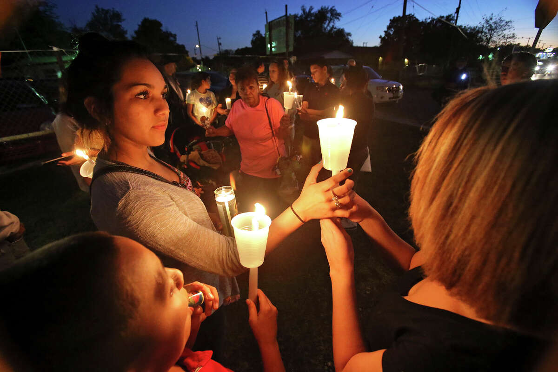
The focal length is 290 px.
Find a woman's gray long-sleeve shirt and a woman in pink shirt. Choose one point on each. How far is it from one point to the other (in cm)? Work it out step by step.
Woman's gray long-sleeve shirt: pixel (167, 226), depth ≈ 64.2 cm
Woman in pink shirt: pixel (256, 141), depth ≈ 179.4 cm
Gap across the image ≈ 37.9 cm
Depth gap = 179.4 − 64.2 = 115.2 cm
Distance = √(gap across the image² + depth gap²) = √(37.9² + 115.2²) = 121.3 cm
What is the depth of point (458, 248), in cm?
49.8
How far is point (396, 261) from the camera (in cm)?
86.6
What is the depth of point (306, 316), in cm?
147.1
